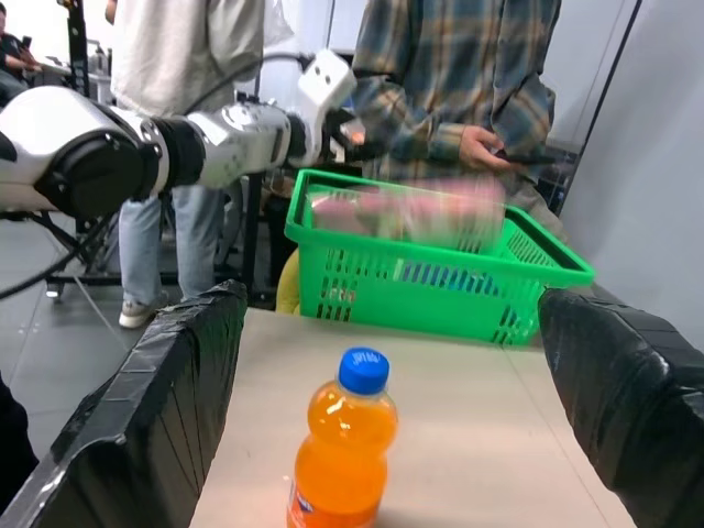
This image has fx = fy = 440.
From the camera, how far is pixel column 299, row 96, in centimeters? about 45.1cm
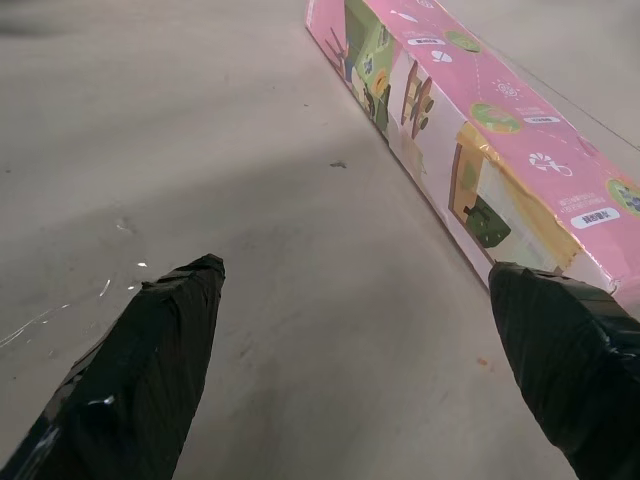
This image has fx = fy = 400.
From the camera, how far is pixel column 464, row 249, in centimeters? about 17.8cm
